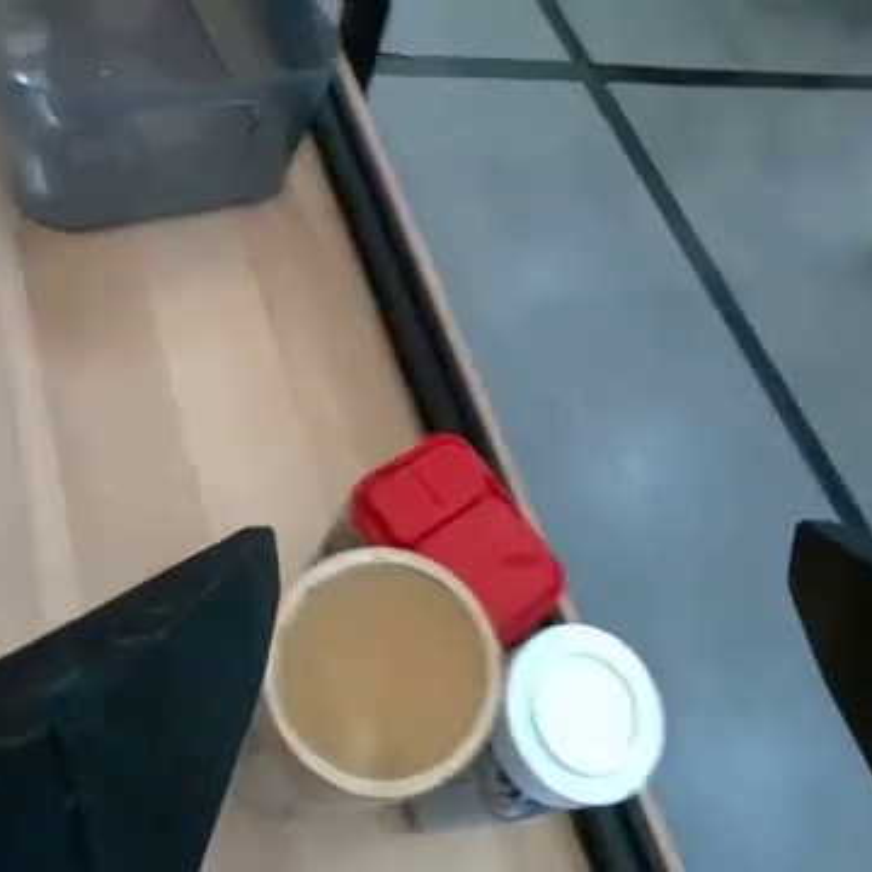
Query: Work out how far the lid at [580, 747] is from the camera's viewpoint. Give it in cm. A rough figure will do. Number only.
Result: 20
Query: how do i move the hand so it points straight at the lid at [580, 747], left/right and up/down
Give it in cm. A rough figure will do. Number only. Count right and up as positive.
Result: 2, -9
